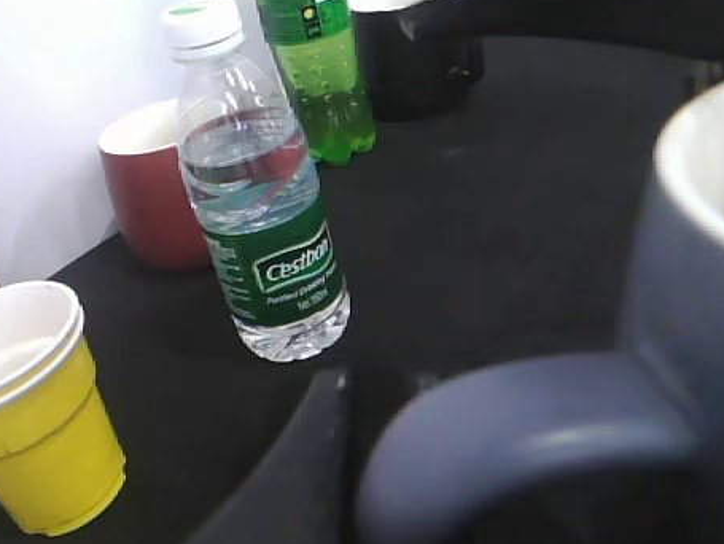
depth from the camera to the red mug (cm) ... 43.3
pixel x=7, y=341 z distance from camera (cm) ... 32.5
